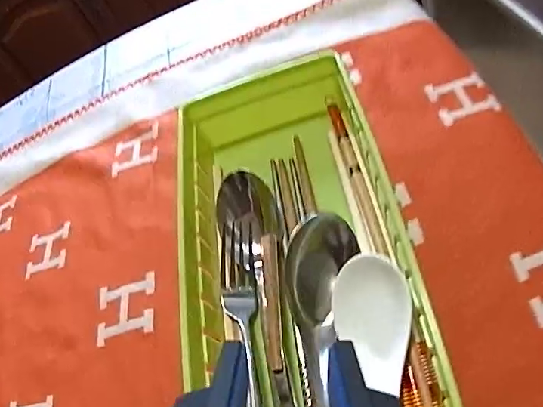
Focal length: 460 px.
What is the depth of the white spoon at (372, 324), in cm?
22.7
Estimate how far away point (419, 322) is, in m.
0.220
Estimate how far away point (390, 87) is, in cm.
33.1
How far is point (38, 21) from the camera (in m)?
0.885
